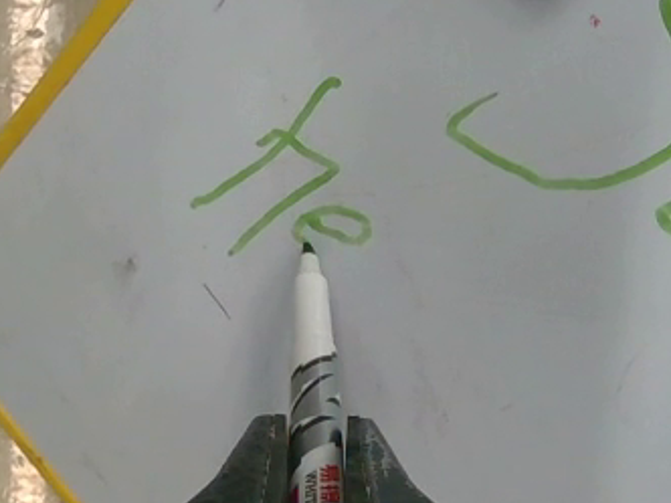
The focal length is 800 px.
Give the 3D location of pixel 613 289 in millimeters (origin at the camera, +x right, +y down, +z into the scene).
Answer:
(54, 8, 155)

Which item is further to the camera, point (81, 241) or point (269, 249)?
point (81, 241)

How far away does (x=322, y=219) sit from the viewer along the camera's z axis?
180mm

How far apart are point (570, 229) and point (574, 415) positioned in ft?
0.135

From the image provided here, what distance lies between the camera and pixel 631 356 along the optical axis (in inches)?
6.20

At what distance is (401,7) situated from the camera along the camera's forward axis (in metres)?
0.157

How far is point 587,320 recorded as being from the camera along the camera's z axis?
0.159 meters

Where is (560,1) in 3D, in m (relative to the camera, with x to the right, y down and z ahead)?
(0.039, -0.043, 0.144)

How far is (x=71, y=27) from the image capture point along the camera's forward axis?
0.922 ft

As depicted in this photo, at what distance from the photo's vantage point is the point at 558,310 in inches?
6.35

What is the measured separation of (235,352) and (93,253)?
4.8 centimetres

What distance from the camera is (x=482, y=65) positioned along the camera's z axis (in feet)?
0.504

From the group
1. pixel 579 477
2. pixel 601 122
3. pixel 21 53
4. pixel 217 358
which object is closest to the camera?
pixel 601 122

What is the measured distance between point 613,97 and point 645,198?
0.063ft

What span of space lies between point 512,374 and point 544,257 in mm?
28

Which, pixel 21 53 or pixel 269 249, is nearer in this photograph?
pixel 269 249

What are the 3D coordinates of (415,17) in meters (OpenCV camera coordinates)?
(0.015, -0.044, 0.157)

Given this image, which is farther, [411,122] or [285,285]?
[285,285]

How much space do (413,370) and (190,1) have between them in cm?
9.5

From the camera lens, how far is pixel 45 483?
26.4cm

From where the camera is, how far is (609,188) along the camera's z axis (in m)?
0.150

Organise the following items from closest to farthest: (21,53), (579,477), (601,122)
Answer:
1. (601,122)
2. (579,477)
3. (21,53)
